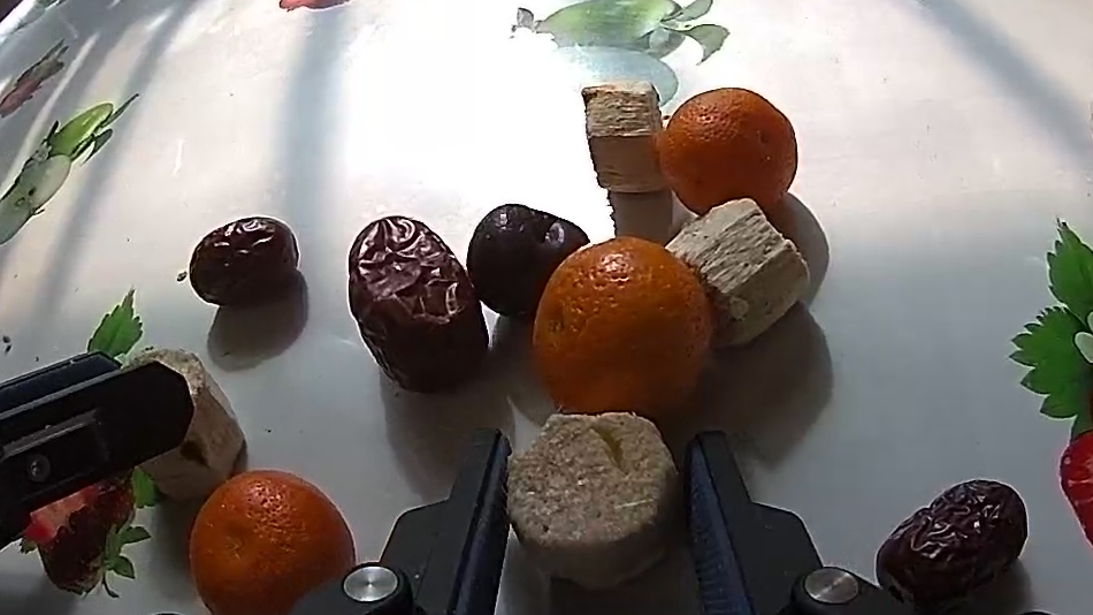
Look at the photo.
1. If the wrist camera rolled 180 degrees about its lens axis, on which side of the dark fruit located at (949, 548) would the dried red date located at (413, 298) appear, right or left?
right
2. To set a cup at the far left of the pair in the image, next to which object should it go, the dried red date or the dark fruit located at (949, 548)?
the dried red date
